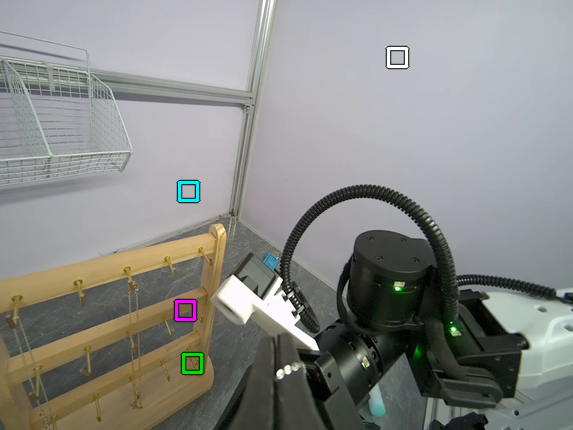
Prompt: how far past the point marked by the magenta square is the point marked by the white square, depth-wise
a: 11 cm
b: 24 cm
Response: b

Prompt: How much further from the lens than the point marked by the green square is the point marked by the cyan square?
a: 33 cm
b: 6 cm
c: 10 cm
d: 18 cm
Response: a

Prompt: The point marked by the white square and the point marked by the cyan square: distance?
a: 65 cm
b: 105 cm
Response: a

